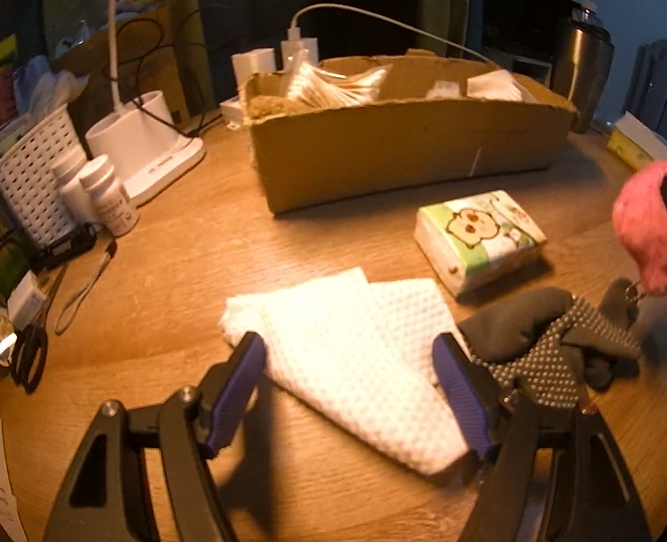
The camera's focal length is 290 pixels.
Depth difference? pixel (311,232) vs. pixel (362,446). I need it in millimeters. Number only.
72
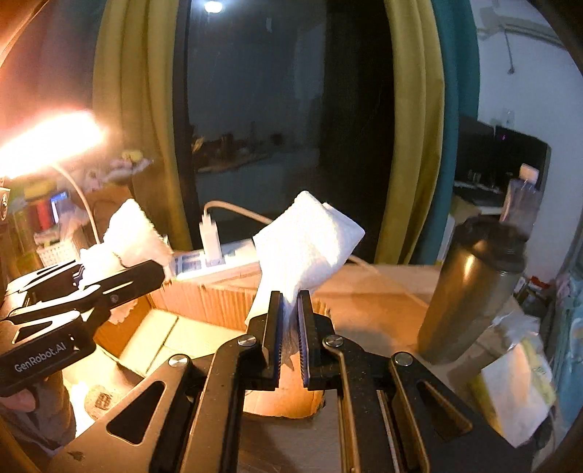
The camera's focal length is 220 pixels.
Depth difference? the dark metal tumbler @ (470,291) vs. pixel (112,243). I need it in millimeters. Number only.
36
